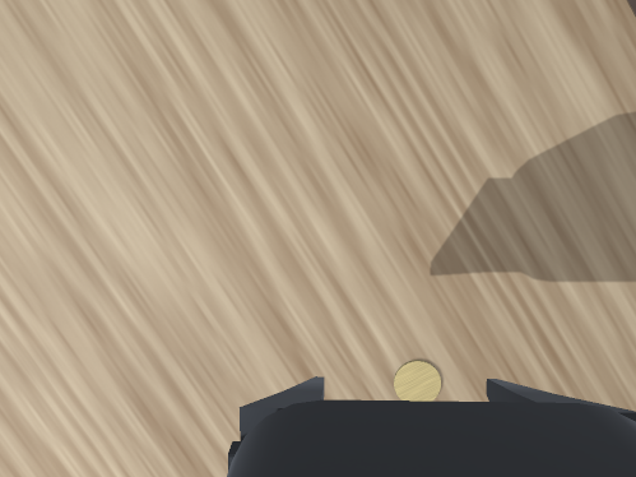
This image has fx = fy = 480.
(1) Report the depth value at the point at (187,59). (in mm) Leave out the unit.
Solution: 218
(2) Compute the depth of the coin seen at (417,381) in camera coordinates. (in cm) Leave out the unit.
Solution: 23.3
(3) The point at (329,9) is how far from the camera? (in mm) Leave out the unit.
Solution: 214
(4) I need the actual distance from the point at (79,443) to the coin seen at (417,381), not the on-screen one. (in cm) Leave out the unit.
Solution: 17.2
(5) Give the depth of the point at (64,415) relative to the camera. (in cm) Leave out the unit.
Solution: 24.1
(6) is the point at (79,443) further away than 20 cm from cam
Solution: Yep
